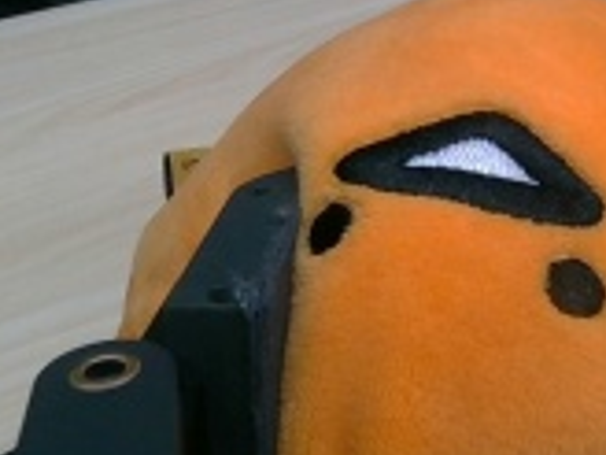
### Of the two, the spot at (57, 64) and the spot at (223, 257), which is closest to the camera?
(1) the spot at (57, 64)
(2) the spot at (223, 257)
(2)

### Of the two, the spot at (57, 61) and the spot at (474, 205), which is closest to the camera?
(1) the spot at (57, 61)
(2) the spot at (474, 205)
(2)

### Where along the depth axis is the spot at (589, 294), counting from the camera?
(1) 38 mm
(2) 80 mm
(2)

